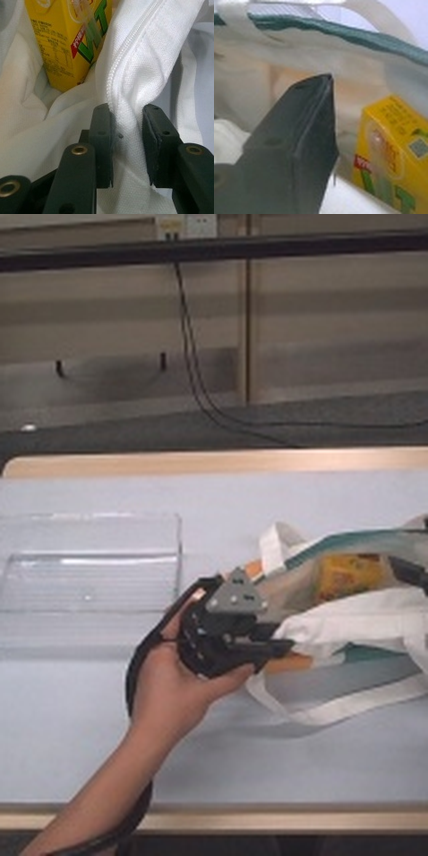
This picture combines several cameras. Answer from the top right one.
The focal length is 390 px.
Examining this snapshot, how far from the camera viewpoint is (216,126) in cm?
22.2

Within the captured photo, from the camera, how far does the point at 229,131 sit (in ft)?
0.723

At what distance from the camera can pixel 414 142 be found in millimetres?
193

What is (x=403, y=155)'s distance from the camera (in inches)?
7.54

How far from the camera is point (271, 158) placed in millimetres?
72
